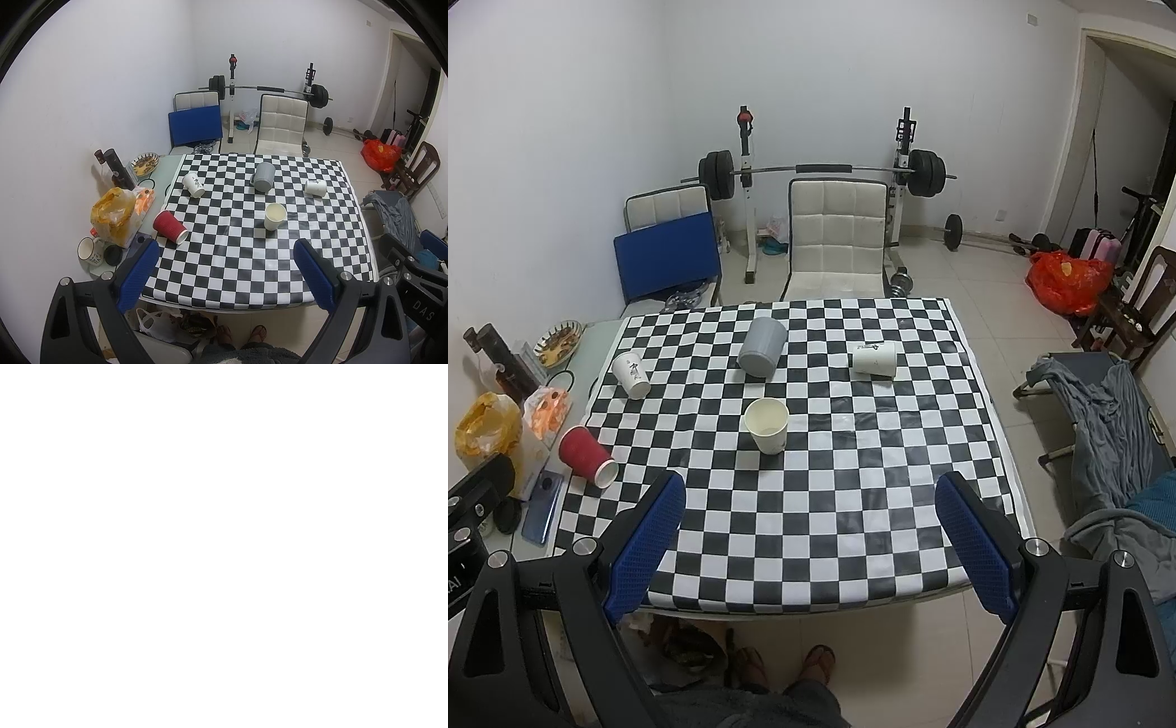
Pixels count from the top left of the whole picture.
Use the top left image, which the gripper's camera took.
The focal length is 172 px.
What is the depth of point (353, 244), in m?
0.522
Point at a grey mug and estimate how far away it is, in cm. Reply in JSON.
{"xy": [263, 176], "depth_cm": 67.0}
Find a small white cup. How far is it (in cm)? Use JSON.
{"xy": [315, 187], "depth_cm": 65.2}
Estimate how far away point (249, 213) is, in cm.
64.5
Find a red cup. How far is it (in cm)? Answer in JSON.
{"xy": [169, 227], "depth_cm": 54.1}
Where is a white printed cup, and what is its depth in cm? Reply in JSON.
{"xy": [194, 185], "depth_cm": 67.5}
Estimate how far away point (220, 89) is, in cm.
182.1
